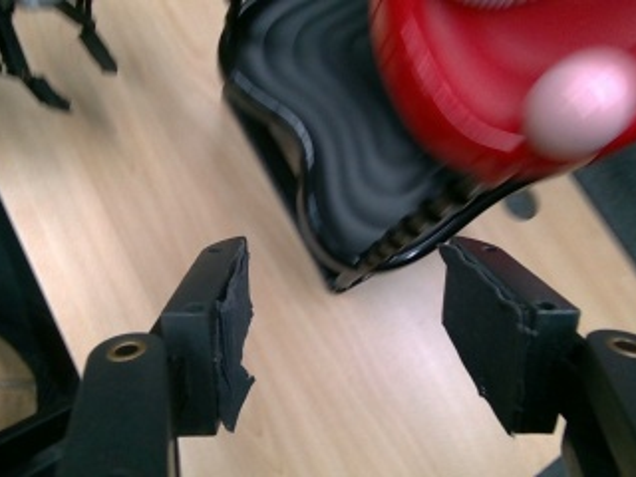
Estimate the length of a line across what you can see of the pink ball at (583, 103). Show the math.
Actual span ≈ 3.0 cm
Endpoints: (550, 70), (616, 136)
Apparent span = √((616 − 550)² + (136 − 70)²) = 93 px
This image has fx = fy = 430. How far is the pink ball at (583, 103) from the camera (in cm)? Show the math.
Distance from the camera = focal length × actual span ÷ apparent span = 430 × 3.0 ÷ 93 = 13.9 cm
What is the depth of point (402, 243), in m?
0.281
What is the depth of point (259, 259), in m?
0.450
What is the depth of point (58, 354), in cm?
45.8
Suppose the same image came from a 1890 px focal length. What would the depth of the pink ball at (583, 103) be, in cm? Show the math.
Distance from the camera = focal length × actual span ÷ apparent span = 1890 × 3.0 ÷ 93 = 61.0 cm
